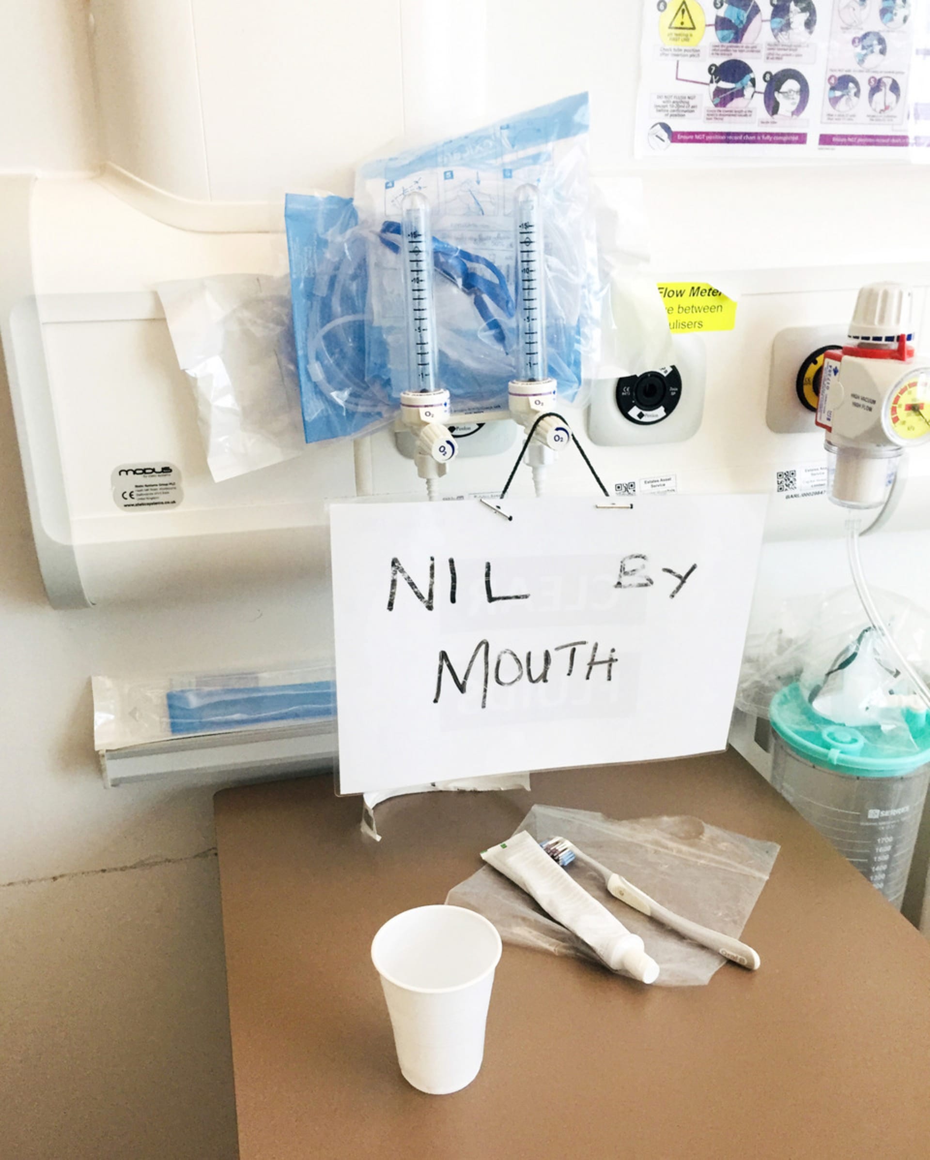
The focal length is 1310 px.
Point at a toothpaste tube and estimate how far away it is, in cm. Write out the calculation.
Position in the image: (571, 905)
Opposite edges: (499, 845), (655, 979)
Size in pixels = √((655 − 499)² + (979 − 845)²) = 206 px
Physical size ≈ 12.5 cm
Distance from the camera = focal length × physical size / size in pixels = 1310 × 12.5 / 206 = 79.5 cm
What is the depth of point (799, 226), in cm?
88.9
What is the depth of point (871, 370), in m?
0.819
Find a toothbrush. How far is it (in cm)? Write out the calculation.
Position in the image: (654, 907)
Opposite edges: (540, 842), (758, 968)
Size in pixels = √((758 − 540)² + (968 − 842)²) = 252 px
Physical size ≈ 15.3 cm
Distance from the camera = focal length × physical size / size in pixels = 1310 × 15.3 / 252 = 79.5 cm
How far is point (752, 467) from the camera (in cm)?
93.2
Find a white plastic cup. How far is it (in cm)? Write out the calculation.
Position in the image: (437, 992)
Opposite edges: (434, 906), (441, 1094)
Size in pixels = √((441 − 434)² + (1094 − 906)²) = 188 px
Physical size ≈ 9.9 cm
Distance from the camera = focal length × physical size / size in pixels = 1310 × 9.9 / 188 = 69.0 cm
